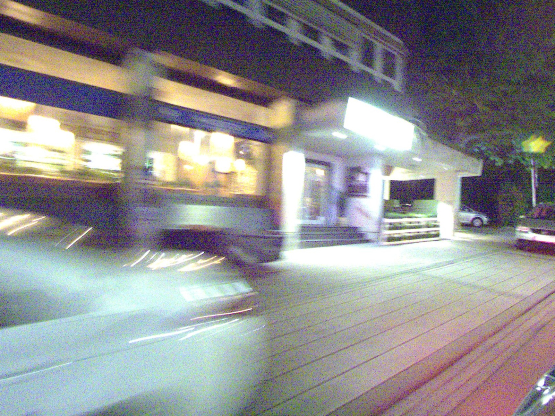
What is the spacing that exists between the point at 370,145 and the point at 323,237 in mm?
3018

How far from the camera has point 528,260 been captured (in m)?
9.01

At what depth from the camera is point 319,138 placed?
31.7 ft

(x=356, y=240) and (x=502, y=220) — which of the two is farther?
(x=502, y=220)

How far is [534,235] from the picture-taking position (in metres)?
10.7

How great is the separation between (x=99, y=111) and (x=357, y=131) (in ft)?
18.9

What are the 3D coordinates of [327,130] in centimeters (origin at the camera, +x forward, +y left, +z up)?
(862, -126, 187)

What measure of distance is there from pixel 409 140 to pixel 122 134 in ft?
25.8

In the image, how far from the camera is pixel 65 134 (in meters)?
13.0

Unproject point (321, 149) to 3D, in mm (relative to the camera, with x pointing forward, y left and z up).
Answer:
(11452, -1461, 1865)

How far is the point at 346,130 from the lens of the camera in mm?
8462

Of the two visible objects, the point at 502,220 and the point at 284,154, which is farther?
the point at 502,220

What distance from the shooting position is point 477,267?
25.6 feet

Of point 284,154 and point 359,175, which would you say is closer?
point 284,154

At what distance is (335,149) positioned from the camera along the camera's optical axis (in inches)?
451

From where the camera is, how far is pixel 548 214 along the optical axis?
1240 cm

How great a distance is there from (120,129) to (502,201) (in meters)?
22.7

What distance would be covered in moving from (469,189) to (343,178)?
2748 centimetres

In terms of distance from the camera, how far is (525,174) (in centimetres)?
2391

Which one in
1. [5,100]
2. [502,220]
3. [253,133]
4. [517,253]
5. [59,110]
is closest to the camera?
[5,100]

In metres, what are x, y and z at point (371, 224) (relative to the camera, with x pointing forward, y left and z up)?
(11.25, -3.09, -0.50)

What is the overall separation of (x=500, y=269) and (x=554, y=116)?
27.4ft

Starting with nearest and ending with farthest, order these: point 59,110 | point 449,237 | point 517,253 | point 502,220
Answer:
point 59,110 < point 517,253 < point 449,237 < point 502,220
